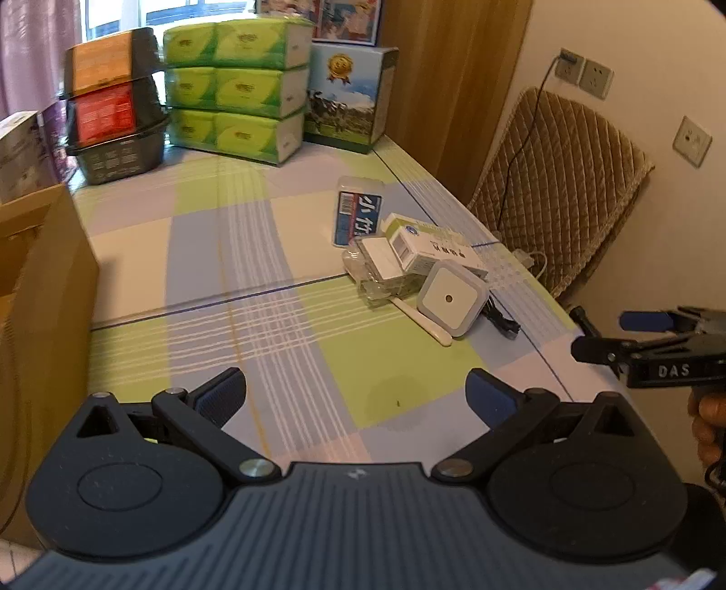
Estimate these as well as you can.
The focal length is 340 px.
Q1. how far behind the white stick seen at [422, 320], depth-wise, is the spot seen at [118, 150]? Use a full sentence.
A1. Relative to the white stick seen at [422, 320], the spot seen at [118, 150] is further back by 7.7 cm.

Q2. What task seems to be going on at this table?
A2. Sorting or picking up small items

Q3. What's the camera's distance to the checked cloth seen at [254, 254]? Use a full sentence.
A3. The checked cloth seen at [254, 254] lies at roughly 39.2 cm from the camera.

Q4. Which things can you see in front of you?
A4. A checked tablecloth with small boxes, a white stick and a white rounded object on it, plus stacked green packs, black containers and a cardboard box.

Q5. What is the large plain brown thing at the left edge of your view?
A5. A cardboard box

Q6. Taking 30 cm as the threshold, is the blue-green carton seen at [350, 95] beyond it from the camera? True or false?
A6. True.

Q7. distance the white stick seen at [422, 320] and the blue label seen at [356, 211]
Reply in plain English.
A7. Straight-line distance, the white stick seen at [422, 320] to the blue label seen at [356, 211]: 14.3 cm.

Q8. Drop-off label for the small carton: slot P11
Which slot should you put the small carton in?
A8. P11

